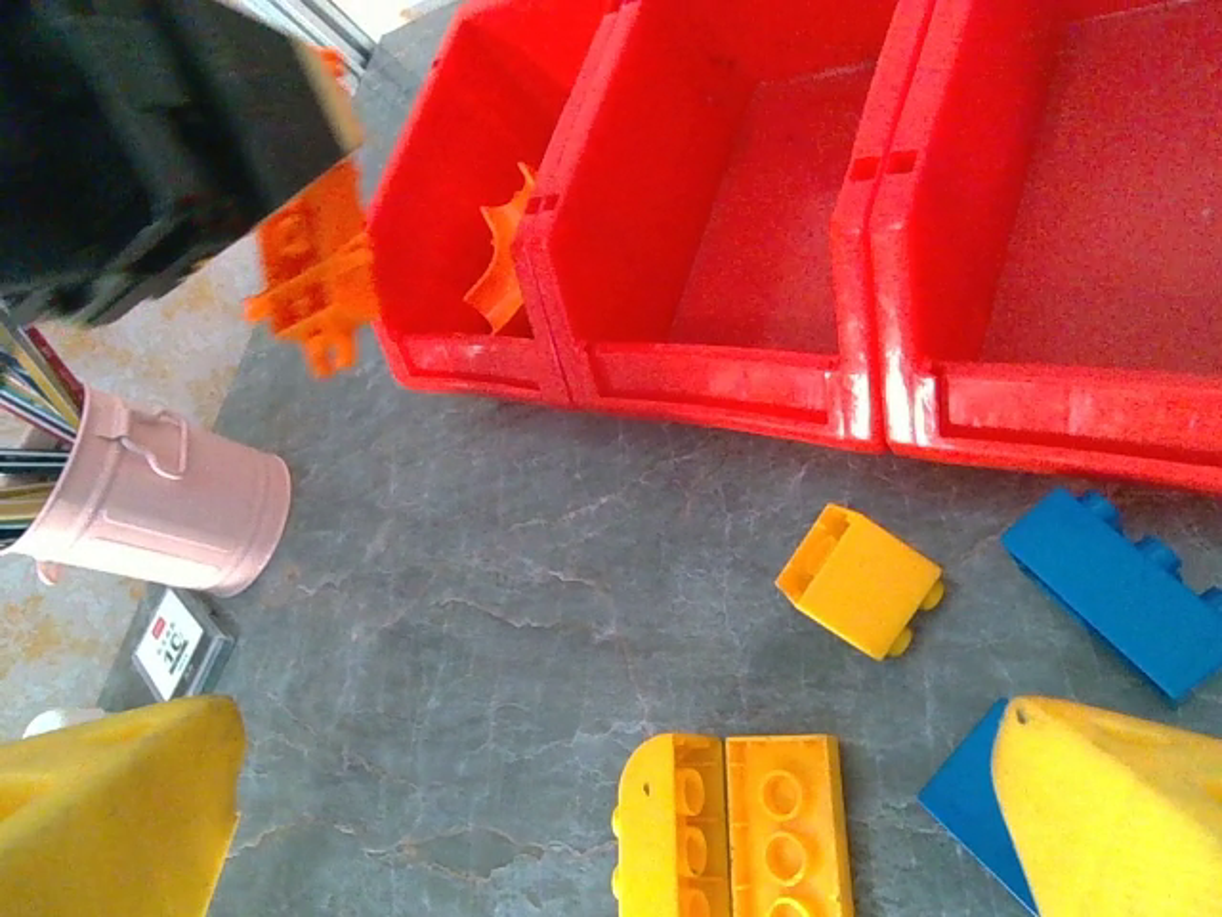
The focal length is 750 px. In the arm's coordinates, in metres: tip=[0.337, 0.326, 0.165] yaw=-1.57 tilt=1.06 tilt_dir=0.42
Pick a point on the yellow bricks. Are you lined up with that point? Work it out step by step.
Yellow bricks: pixel (736, 831)
Where the gripper would land if lowered vertically: (943, 782)
Gap right in the image ≈ -0.055 m
Gap up in the image ≈ -0.012 m
Image right, in the arm's axes = (cos(yaw), sin(yaw)) = (cos(-1.57), sin(-1.57)) = (0.001, -1.000)
Image up, in the arm's axes = (-sin(yaw), cos(yaw)) = (1.000, 0.001)
Move = gap right * image right + gap up * image up = -0.055 * (0.001, -1.000) + (-0.012) * (1.000, 0.001) = (-0.012, 0.055) m
Goal = tip + move = (0.337, 0.326) + (-0.012, 0.055) = (0.325, 0.381) m
Distance to move = sqrt((-0.012)^2 + 0.055^2) = 0.056 m
Lined up (within 0.02 m)? 0.056 >= 0.02, so no
